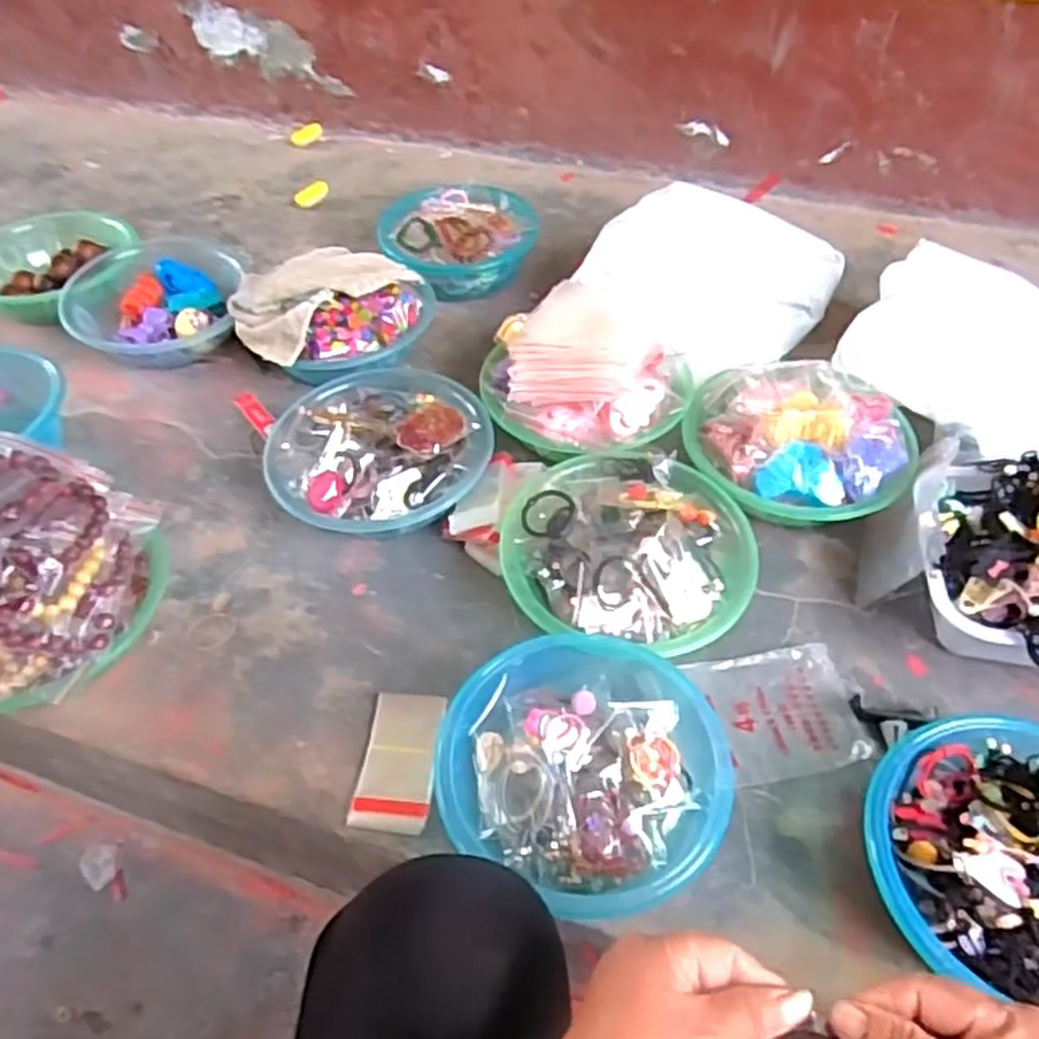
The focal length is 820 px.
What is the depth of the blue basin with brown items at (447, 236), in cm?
120.2
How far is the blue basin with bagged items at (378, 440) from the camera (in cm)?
90.6
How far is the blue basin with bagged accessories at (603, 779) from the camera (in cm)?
66.5
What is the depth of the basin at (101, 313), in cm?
110.4
